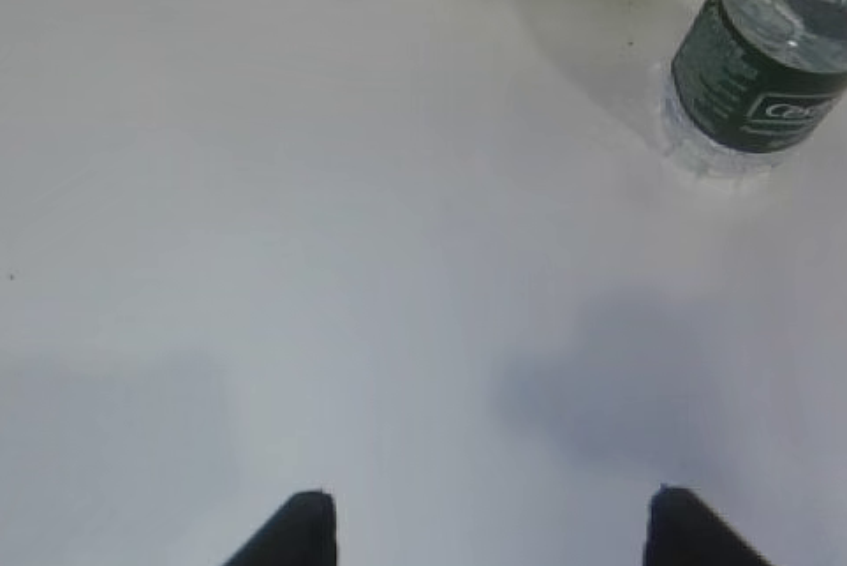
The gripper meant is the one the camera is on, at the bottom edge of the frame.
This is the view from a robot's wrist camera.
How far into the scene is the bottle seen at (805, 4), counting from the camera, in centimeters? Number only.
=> 25.2
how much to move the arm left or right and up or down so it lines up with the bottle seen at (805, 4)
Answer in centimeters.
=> 9.2 to the right, 6.8 up
